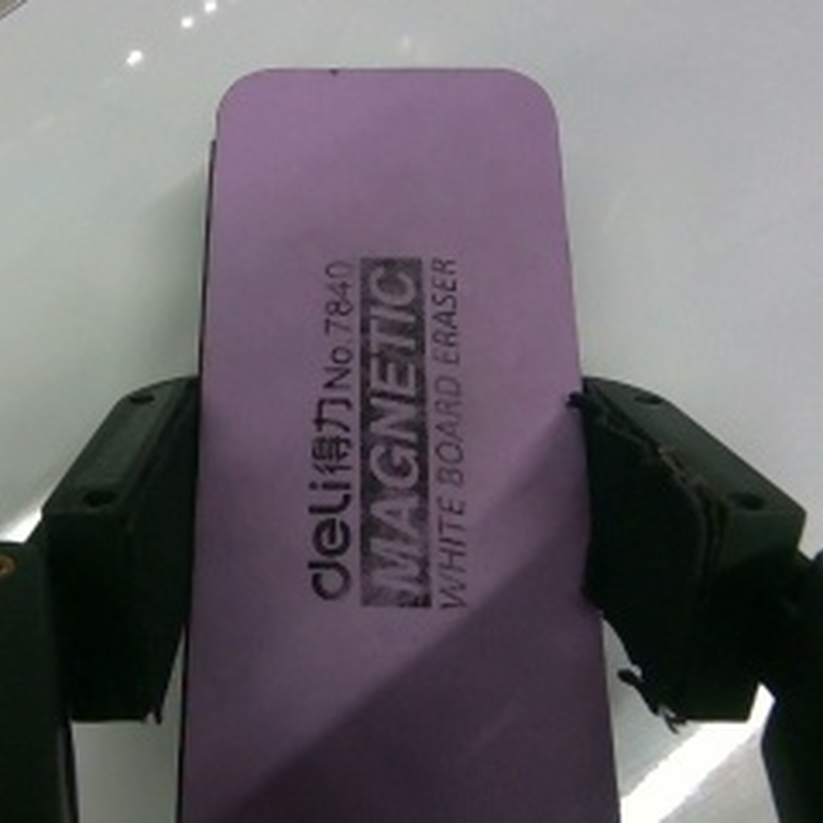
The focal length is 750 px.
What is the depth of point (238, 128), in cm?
9.9
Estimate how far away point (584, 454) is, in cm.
8.6
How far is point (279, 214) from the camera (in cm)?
9.5
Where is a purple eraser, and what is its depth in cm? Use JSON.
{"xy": [399, 701], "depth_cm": 7.8}
